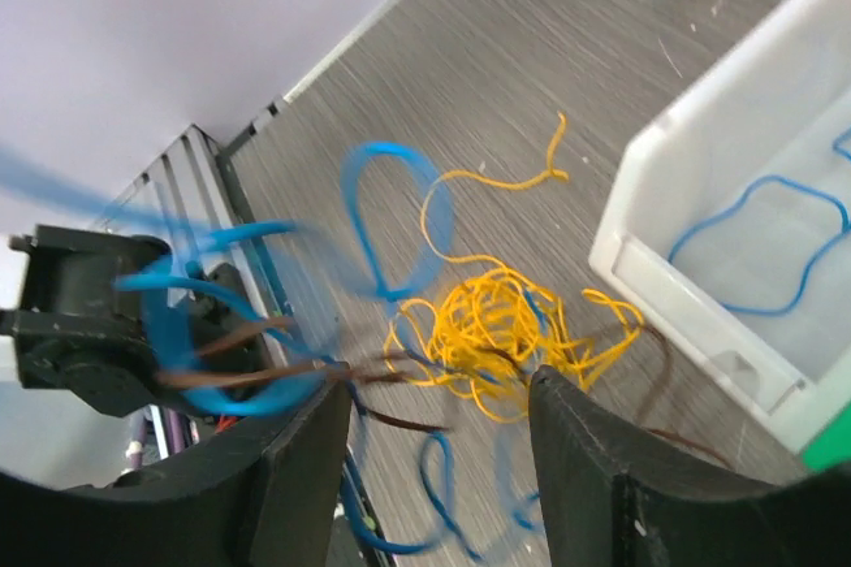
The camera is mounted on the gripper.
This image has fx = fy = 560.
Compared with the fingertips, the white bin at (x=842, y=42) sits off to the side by one hundred seventy-seven millimetres right.
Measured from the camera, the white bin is two hundred forty-four millimetres away.
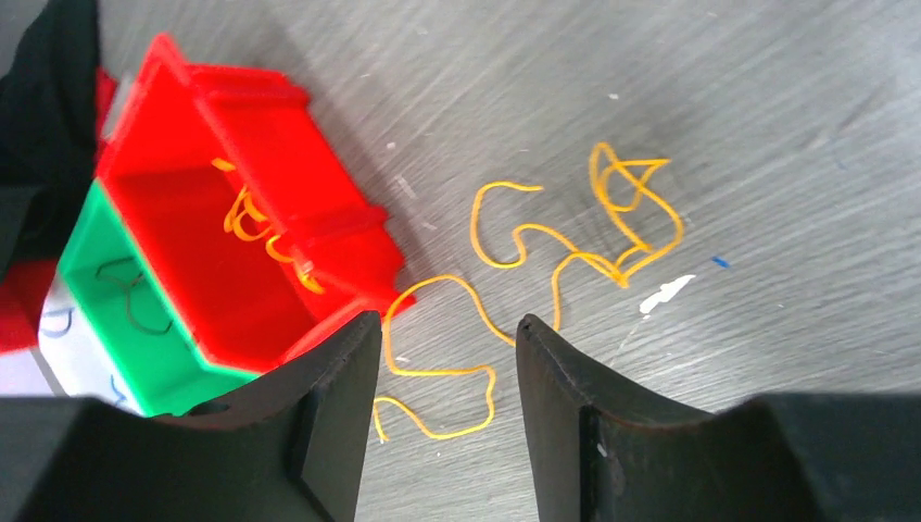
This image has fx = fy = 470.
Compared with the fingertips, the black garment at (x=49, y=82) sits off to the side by three hundred thirty-four millimetres left.
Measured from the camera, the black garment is three hundred eighty-eight millimetres away.
